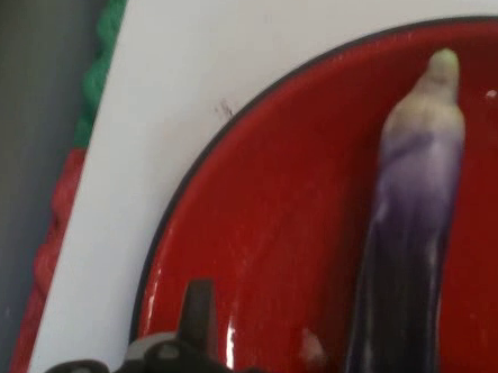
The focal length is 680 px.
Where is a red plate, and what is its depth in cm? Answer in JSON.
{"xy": [266, 216], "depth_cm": 28.8}
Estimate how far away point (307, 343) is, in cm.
27.8
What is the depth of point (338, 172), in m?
0.292
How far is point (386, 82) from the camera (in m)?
0.281
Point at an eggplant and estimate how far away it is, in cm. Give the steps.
Location: (391, 356)
Opposite edges: (370, 221), (449, 229)
Size in pixels = sqrt((449 - 370)**2 + (229 - 221)**2) = 79 px
Physical size ~ 3.0 cm
Distance from the camera = focal length * physical size / size in pixels = 680 * 3.0 / 79 = 25.8 cm
